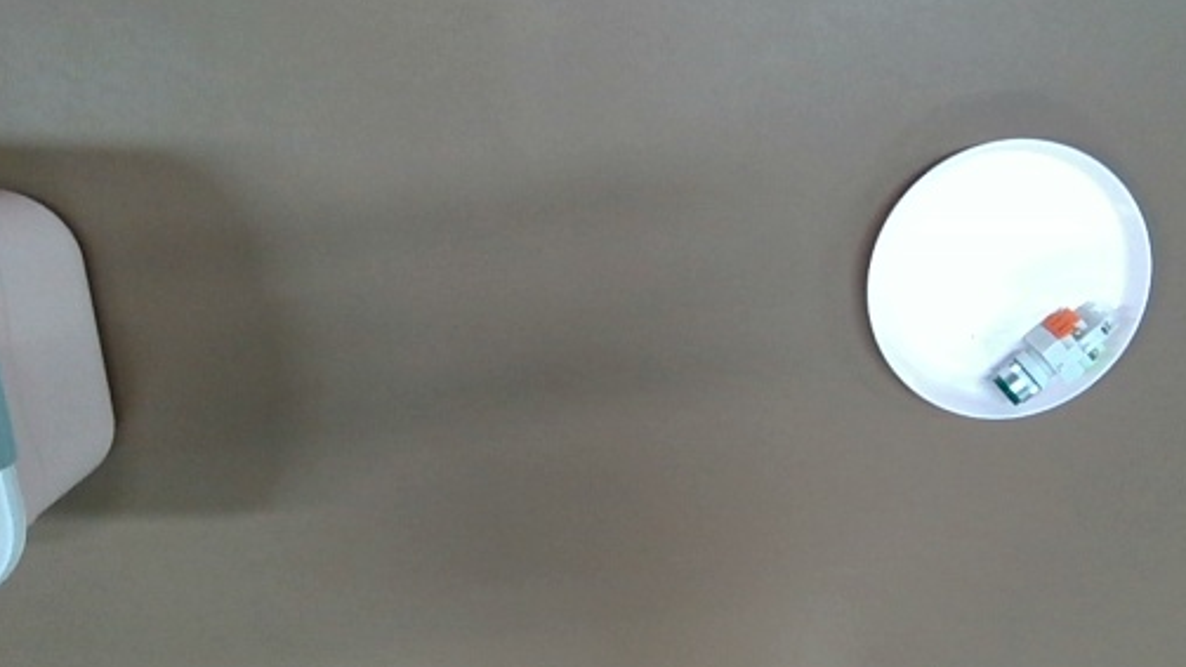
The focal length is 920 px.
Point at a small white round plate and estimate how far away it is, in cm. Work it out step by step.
Position in the image: (1015, 232)
Edges: (868, 279), (1149, 279)
Size in the image = 1149 - 868 = 281 px
Real size ≈ 18.5 cm
Distance from the camera = focal length × real size / size in the image = 920 × 18.5 / 281 = 60.6 cm
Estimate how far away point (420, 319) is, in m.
0.605
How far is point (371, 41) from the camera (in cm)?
55.2
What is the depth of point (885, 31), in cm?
55.7
